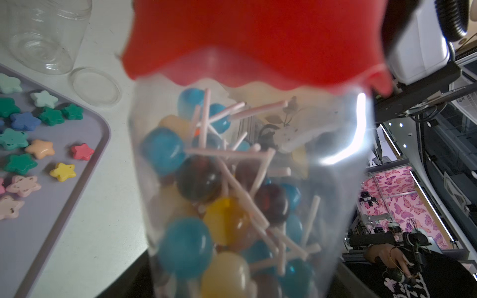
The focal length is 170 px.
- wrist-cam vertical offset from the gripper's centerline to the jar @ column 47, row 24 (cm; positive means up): 12.1
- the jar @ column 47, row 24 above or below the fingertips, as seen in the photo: above
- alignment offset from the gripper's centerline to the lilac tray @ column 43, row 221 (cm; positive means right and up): -22.7, -7.2
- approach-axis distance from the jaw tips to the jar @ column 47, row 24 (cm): 17.3
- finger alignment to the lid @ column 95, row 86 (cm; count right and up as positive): -24.7, 4.7
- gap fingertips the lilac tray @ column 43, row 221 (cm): 25.0
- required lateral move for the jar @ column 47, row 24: left
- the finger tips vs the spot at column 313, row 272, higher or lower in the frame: higher
